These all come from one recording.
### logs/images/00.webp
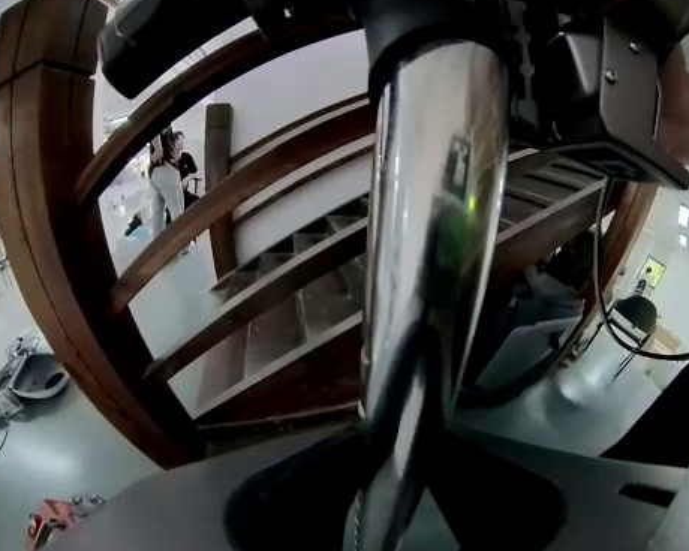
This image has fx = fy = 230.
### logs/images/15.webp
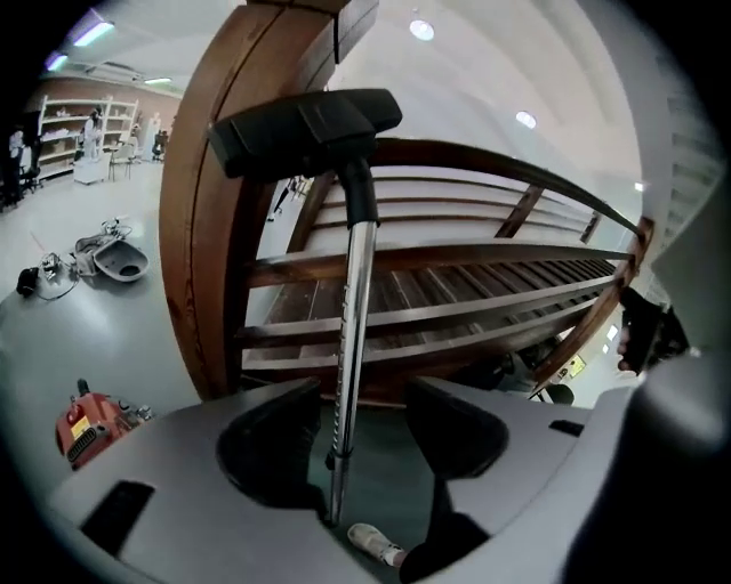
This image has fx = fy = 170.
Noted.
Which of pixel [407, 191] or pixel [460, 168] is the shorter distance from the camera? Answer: Pixel [460, 168]
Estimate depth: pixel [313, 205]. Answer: ~1.39m
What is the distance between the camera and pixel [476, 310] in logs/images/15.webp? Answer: ~0.44m
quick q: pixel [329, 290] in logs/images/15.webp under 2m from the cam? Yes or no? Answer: Yes
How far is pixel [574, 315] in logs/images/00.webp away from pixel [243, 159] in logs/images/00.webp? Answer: ~2.11m
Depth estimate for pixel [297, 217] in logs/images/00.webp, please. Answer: ~1.74m
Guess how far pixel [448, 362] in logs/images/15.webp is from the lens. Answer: ~0.73m
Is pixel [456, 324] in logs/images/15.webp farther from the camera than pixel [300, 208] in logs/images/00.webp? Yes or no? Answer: No
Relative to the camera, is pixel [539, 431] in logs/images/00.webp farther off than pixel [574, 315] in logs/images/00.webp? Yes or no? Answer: Yes
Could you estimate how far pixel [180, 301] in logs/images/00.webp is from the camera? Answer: ~1.67m
